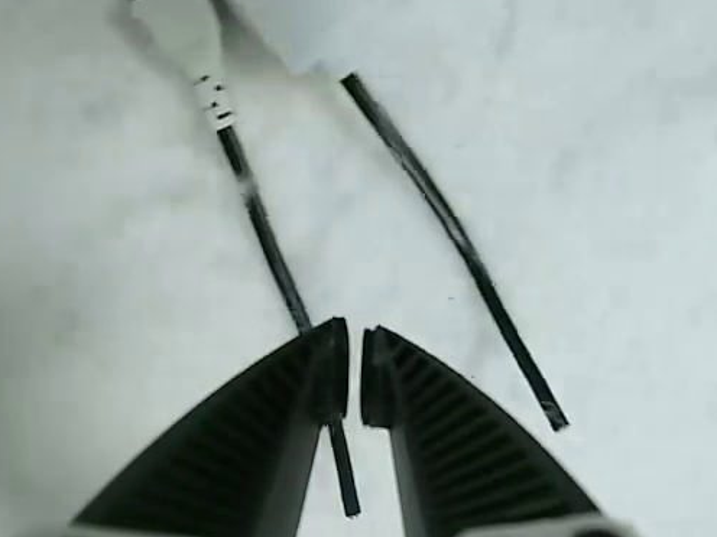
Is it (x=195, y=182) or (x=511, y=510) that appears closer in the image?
(x=511, y=510)

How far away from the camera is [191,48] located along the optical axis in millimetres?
184

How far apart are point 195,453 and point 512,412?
146 millimetres

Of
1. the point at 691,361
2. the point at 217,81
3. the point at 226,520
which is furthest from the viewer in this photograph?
the point at 691,361

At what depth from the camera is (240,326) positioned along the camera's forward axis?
0.206 m

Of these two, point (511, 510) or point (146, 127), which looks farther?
point (146, 127)

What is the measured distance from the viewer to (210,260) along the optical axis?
20.0cm

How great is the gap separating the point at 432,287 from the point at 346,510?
0.083m

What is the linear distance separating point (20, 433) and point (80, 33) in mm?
124

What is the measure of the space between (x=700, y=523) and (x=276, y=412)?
19.8 cm

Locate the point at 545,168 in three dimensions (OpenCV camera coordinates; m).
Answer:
(0.057, -0.031, 0.199)

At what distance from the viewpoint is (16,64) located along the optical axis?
0.183m

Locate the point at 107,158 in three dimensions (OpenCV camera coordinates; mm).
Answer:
(-72, -32, 191)

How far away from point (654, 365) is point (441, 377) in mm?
132

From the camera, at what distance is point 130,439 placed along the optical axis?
21.4cm

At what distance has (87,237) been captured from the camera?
197 mm

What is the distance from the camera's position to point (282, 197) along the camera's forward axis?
0.644 ft

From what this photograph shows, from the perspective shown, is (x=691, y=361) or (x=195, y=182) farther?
(x=691, y=361)

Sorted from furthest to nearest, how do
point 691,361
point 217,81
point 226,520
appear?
point 691,361 → point 217,81 → point 226,520

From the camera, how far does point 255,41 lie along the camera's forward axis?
0.185m

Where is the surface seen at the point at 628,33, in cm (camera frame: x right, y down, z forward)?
(7.9, -6.9, 18.9)

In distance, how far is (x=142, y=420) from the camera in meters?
0.213

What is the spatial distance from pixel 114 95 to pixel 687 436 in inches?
8.45
